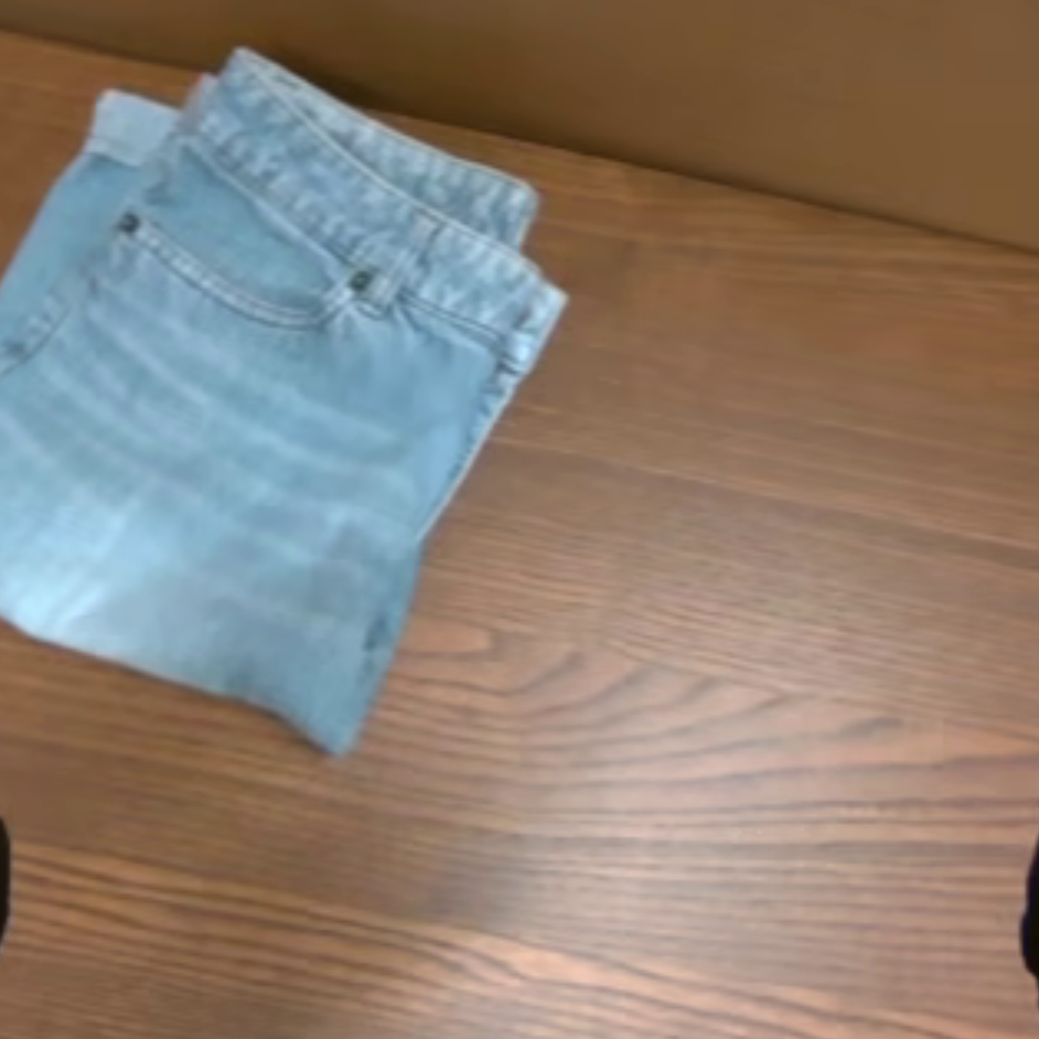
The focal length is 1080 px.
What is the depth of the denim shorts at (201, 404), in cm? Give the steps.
Real span ≈ 26.3 cm
Opposite edges: (83, 651), (345, 105)
Span in pixels = √((345 − 83)² + (651 − 105)²) = 606 px
Distance = focal length × real span / span in pixels = 1080 × 26.3 / 606 = 46.9 cm
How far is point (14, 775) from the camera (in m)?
0.44
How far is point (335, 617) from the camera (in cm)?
42.2
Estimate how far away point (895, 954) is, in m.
0.45
